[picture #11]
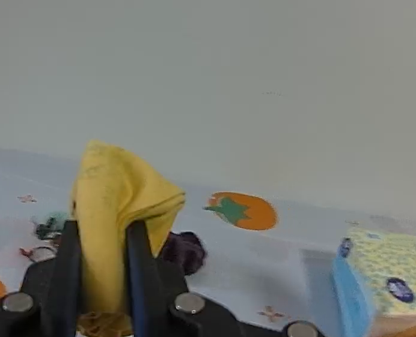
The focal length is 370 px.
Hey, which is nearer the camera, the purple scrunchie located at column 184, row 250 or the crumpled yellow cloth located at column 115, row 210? the crumpled yellow cloth
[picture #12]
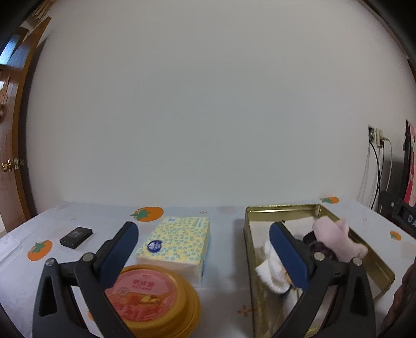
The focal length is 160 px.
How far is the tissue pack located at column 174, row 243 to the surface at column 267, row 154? 0.350 metres
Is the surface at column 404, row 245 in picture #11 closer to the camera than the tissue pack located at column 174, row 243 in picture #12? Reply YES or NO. NO
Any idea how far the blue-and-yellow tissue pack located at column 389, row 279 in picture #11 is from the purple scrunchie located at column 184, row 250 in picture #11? 0.163 metres
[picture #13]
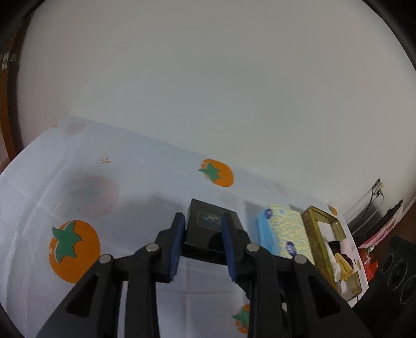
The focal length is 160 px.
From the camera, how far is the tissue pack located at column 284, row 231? 0.233 metres
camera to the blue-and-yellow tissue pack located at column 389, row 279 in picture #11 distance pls 0.244 metres
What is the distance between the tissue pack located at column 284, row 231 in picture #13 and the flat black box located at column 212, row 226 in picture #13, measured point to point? 0.180 metres
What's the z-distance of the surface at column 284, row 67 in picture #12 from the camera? 0.355 metres
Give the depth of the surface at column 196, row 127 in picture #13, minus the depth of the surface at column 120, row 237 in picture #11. 0.253 metres
